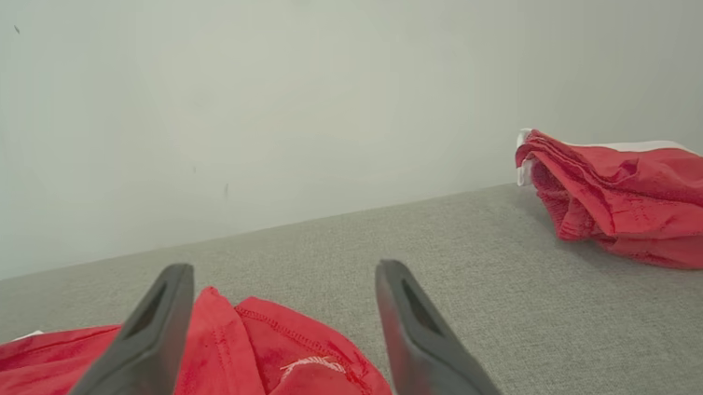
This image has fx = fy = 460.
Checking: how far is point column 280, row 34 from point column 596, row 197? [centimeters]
39.3 centimetres
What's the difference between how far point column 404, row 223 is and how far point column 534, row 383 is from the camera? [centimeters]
19.0 centimetres
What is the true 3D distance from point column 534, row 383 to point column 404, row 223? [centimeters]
20.7 centimetres
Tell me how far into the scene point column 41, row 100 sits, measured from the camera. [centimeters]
55.1 centimetres
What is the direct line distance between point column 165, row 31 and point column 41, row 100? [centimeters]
18.6 centimetres
